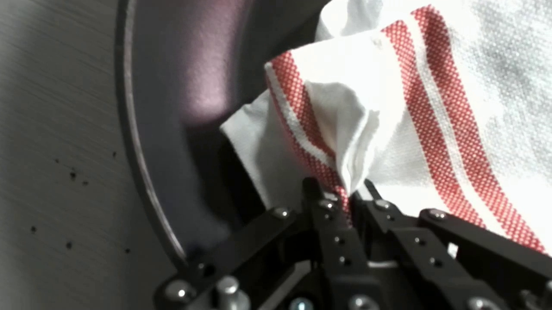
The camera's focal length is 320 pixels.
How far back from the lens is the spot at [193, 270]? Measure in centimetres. 8.8 cm from the camera.
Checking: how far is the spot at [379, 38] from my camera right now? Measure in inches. 6.1 in.
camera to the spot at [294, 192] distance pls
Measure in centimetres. Approximately 16.6 cm.
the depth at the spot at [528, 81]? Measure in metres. The depth is 0.153 m.
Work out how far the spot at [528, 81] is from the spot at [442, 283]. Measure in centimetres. Approximately 12.8 cm.
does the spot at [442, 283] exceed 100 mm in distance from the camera no
